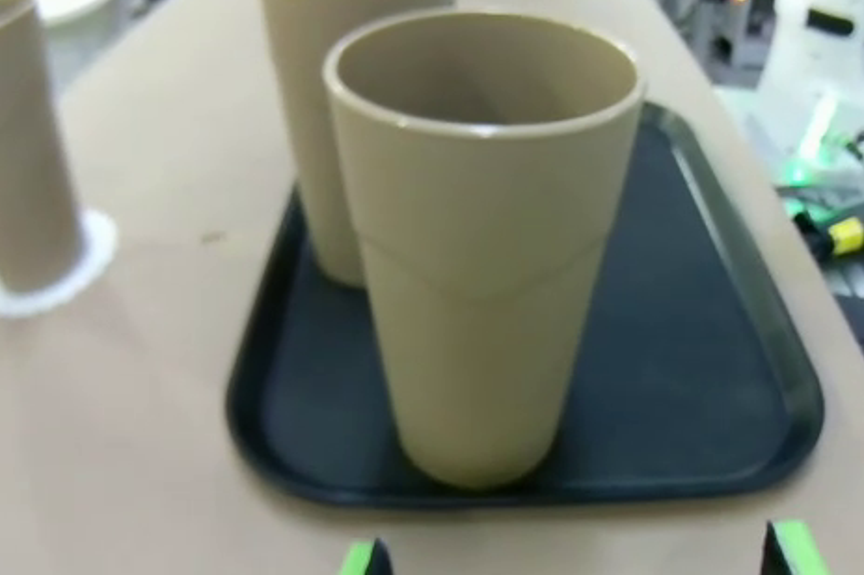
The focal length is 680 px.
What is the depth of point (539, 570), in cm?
23.9
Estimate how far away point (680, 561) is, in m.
0.245
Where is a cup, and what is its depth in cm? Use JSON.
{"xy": [527, 99], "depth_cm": 21.6}
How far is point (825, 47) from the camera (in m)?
0.660
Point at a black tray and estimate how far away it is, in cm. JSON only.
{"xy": [697, 399], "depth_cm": 29.8}
